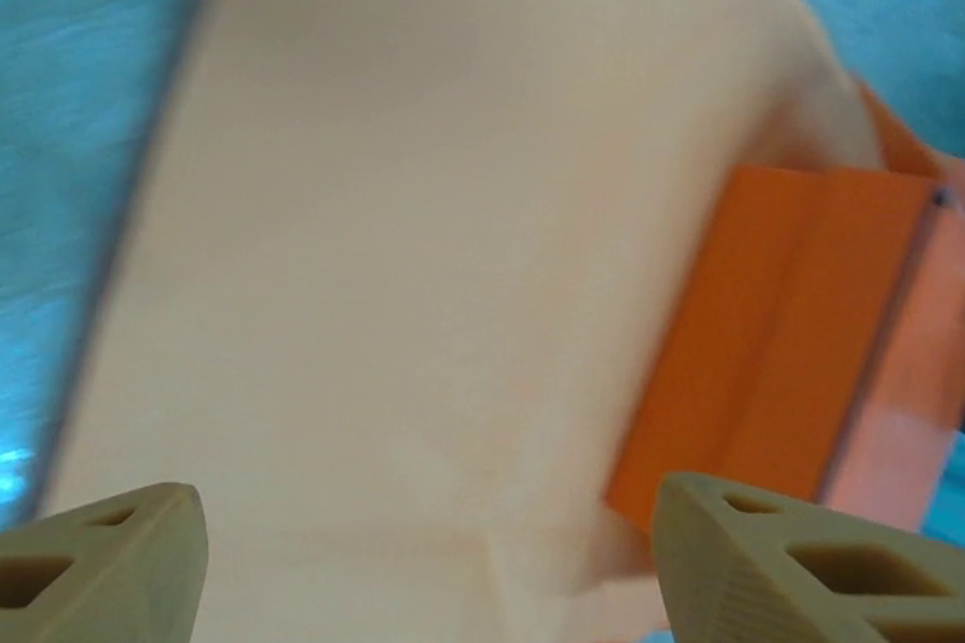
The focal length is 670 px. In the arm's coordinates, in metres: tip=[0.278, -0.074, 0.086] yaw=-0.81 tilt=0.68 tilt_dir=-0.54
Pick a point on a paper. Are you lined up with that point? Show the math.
Paper: pixel (476, 84)
Going straight down, the gripper lands at: (222, 342)
Offset right in the picture ≈ 0.071 m
Offset up in the picture ≈ 0.055 m
Picture right, in the arm's axes = (cos(yaw), sin(yaw)) = (cos(-0.81), sin(-0.81)) = (0.689, -0.724)
Picture up, in the arm's axes = (-sin(yaw), cos(yaw)) = (0.724, 0.689)
Move = offset right * picture right + offset up * picture up = 0.071 * (0.689, -0.724) + 0.055 * (0.724, 0.689) = (0.089, -0.014) m
Goal = tip + move = (0.278, -0.074) + (0.089, -0.014) = (0.367, -0.088) m
Distance to move = sqrt(0.089^2 + (-0.014)^2) = 0.090 m
Lined up (within 0.02 m)? 0.090 >= 0.02, so no
